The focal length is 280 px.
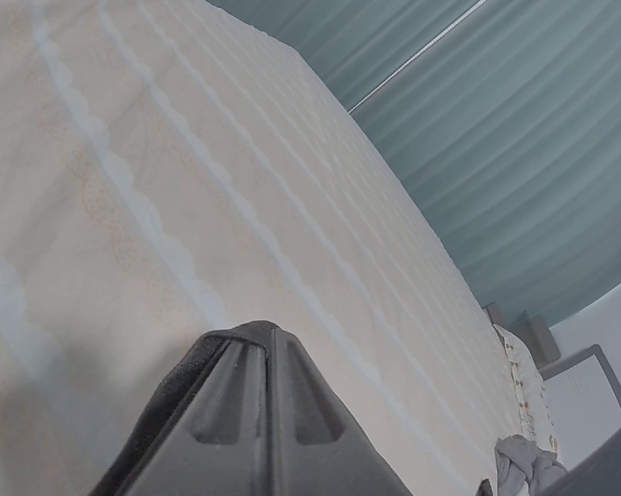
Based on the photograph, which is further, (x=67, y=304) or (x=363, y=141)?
(x=363, y=141)

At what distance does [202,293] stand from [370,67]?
1302 millimetres

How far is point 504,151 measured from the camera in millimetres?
1111

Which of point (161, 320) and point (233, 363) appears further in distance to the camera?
point (161, 320)

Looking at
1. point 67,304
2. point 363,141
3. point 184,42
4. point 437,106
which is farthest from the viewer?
point 437,106

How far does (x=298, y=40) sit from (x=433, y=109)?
71.8 centimetres

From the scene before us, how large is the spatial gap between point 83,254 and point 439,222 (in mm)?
1438

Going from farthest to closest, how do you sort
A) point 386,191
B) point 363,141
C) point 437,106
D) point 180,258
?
point 437,106 > point 363,141 > point 386,191 > point 180,258

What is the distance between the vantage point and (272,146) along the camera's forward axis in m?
0.300

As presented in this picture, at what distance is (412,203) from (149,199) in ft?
3.086

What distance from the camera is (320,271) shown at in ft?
0.827

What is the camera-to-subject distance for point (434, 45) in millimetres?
988

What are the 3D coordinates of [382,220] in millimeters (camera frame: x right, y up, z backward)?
(130, 48, -508)

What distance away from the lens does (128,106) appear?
14.9 cm

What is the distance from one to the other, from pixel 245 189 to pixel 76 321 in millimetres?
159

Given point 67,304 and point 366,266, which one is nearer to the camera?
point 67,304

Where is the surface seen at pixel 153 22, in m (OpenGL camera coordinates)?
(-0.175, 0.256, -0.220)

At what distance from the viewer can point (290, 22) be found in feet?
3.537

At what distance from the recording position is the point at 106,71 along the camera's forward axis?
0.143 m

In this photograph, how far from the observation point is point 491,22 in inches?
34.26

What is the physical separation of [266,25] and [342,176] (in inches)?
47.77

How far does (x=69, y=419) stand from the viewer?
70mm

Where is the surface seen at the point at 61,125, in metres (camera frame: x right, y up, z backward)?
(-0.133, 0.062, -0.104)
